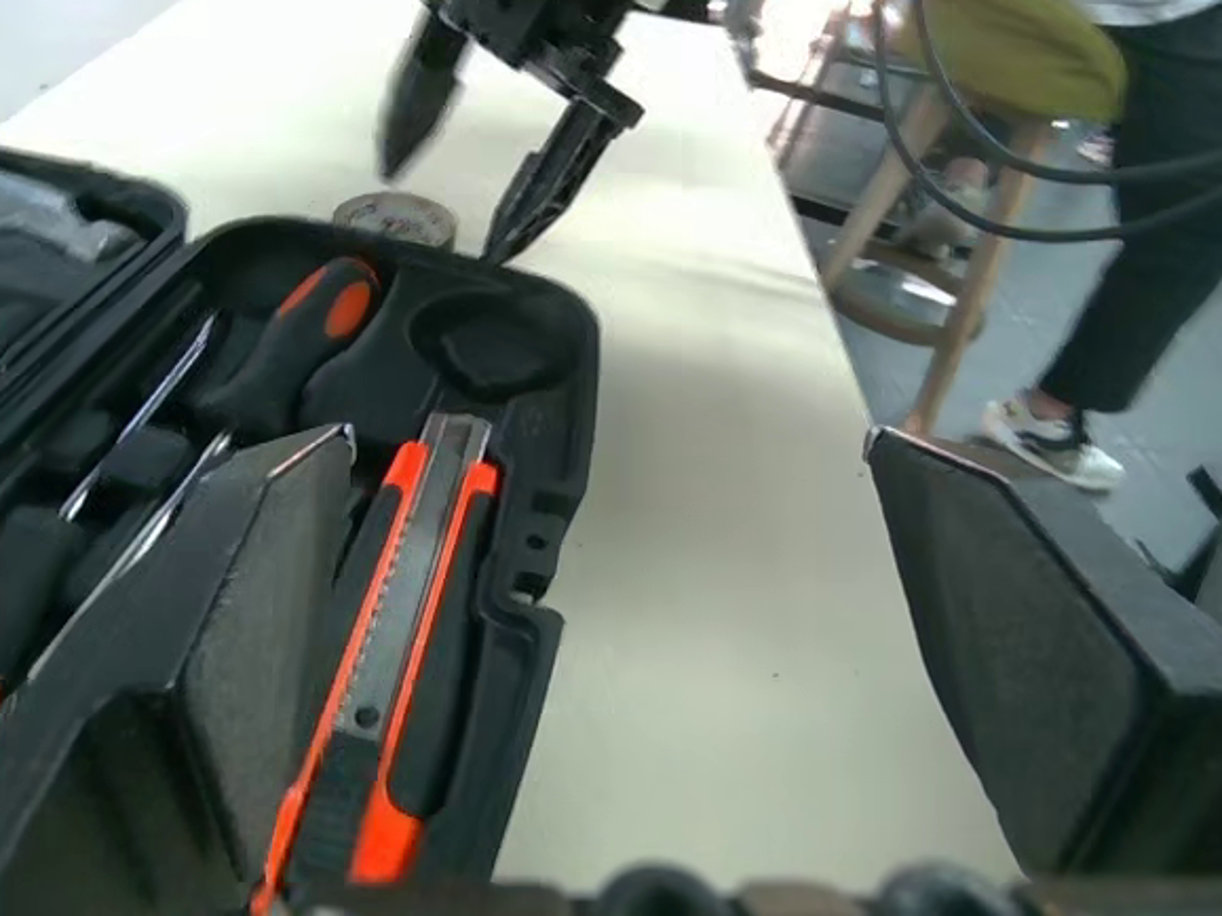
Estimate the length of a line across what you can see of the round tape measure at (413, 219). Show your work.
Actual span: about 4.0 cm
Edges: (348, 203), (454, 229)
Span in pixels = sqrt((454 - 348)^2 + (229 - 203)^2) = 109 px
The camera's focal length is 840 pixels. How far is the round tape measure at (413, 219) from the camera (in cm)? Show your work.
Distance = focal length * actual span / span in pixels = 840 * 4.0 / 109 = 30.8 cm
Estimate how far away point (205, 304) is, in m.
0.27
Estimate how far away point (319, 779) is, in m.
0.17
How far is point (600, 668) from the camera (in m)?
0.20
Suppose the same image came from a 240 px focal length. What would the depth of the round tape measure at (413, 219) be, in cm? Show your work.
Distance = focal length * actual span / span in pixels = 240 * 4.0 / 109 = 8.8 cm
